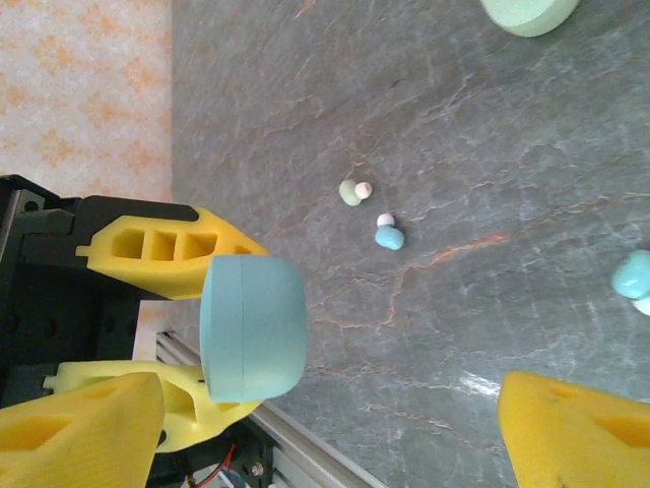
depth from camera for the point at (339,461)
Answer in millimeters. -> 335 millimeters
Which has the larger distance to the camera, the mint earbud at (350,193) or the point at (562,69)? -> the mint earbud at (350,193)
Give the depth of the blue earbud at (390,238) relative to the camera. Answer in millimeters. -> 270 millimeters
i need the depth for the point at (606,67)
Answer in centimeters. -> 18.1 centimeters
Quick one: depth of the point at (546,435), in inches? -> 2.9 inches
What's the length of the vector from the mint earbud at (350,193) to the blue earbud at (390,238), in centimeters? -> 5.1 centimeters
